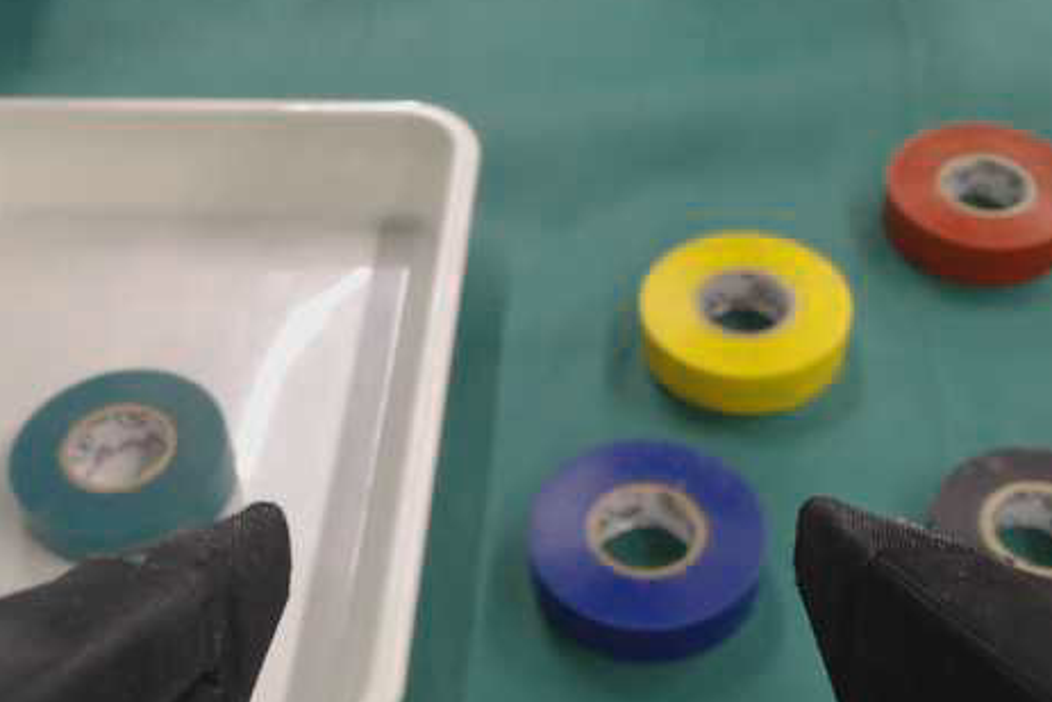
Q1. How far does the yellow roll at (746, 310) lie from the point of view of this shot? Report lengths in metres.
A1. 0.533

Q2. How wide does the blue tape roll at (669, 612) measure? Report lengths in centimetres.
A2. 7.1

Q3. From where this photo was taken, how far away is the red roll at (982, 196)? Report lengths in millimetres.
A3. 560

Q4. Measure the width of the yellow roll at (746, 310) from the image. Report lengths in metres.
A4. 0.073

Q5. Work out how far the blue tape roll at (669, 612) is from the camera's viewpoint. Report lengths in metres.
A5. 0.431

